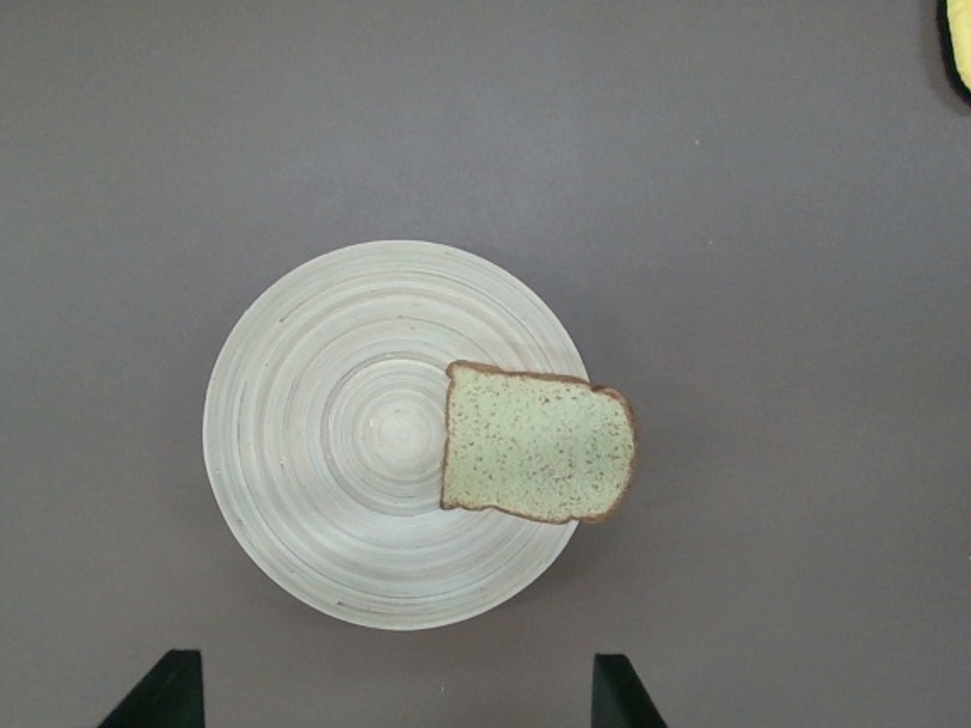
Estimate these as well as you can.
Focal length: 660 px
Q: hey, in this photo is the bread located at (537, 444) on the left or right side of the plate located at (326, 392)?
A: right
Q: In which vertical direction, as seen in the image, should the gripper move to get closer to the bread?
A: up
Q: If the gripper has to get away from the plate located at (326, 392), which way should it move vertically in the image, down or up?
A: down
